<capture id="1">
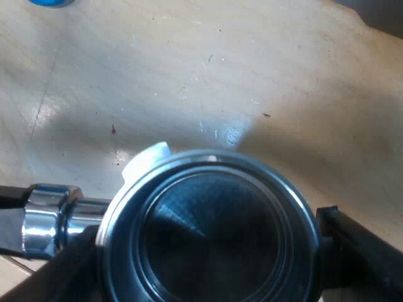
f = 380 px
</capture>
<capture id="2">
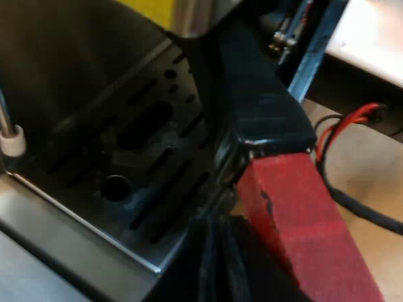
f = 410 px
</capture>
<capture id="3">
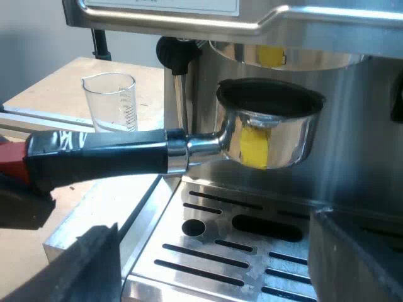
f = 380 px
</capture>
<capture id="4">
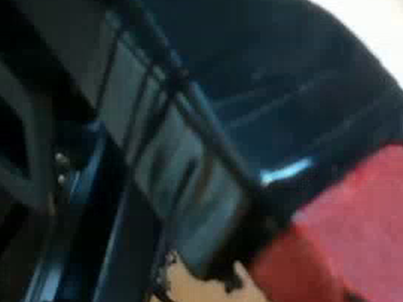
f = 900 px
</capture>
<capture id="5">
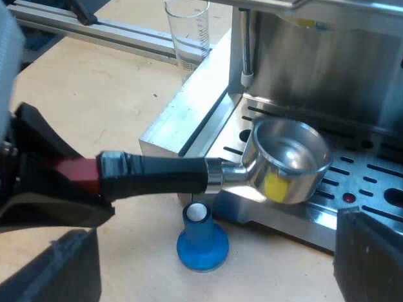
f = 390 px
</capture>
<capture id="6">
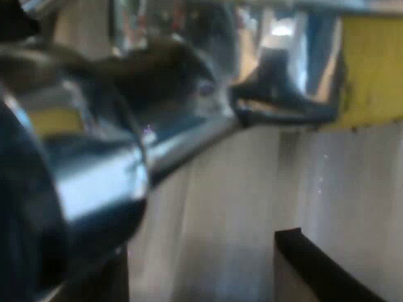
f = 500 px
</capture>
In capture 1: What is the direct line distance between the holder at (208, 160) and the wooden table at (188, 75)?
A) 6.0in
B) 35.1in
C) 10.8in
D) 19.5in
A) 6.0in
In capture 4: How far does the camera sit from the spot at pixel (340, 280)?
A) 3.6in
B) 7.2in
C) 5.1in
A) 3.6in
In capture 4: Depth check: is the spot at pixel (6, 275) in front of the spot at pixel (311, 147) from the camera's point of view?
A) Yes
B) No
B) No
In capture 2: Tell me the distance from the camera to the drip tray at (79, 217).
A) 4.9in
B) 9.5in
B) 9.5in
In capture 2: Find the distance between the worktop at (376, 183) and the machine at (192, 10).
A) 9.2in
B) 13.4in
B) 13.4in
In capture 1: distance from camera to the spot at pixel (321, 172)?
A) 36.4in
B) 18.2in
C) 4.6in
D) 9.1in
D) 9.1in
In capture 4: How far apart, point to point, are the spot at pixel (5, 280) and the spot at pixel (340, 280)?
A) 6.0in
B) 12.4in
A) 6.0in
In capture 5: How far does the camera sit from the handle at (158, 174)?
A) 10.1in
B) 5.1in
A) 10.1in
